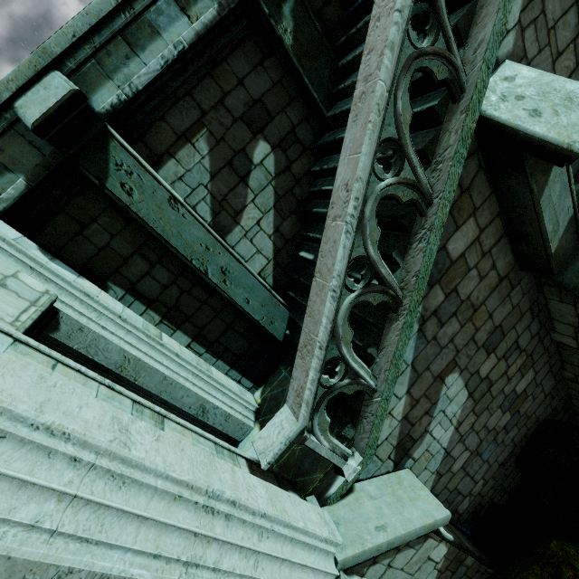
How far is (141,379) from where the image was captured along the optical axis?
13.2 feet

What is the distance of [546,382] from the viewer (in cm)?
573

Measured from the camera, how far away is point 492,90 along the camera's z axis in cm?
295

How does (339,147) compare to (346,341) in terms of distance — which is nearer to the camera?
(346,341)

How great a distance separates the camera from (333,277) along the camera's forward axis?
8.82 ft

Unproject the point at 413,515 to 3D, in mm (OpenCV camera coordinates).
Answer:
(1596, 2896, 3715)

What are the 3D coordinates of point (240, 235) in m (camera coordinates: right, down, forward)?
(-0.85, -0.93, 4.98)

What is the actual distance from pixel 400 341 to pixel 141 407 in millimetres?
2768

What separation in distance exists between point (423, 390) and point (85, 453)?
13.0 ft

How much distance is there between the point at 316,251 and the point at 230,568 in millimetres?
3979

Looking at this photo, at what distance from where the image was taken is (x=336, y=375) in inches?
129

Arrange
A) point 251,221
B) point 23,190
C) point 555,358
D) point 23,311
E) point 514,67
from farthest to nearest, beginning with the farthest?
point 555,358 → point 251,221 → point 23,190 → point 514,67 → point 23,311

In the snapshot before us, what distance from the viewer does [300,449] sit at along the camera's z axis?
4219 mm

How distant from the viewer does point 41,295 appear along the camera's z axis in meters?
3.14

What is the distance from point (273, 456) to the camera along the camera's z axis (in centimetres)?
298

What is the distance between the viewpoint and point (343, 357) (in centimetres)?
315

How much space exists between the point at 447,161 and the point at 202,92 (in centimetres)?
347

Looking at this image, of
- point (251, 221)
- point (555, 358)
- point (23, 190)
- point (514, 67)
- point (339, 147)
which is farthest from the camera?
point (555, 358)

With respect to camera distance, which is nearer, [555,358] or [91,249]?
[91,249]

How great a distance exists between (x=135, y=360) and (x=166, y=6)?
177 inches

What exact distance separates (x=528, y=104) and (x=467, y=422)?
4585mm

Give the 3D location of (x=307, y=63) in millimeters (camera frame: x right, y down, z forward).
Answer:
(269, -3442, 4414)

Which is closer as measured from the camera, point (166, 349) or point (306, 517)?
point (306, 517)
